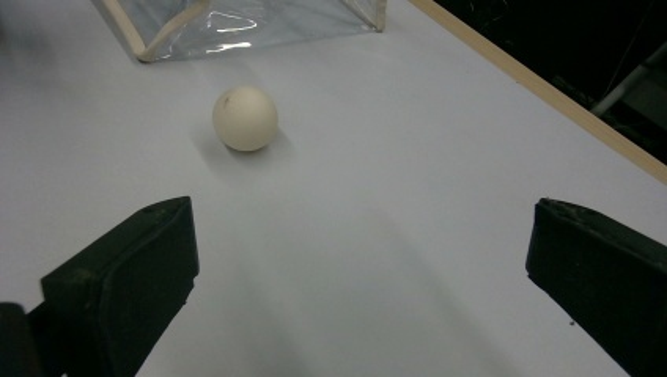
> Check whether the width of the white ball is under 1 inch.
a. No
b. Yes
a
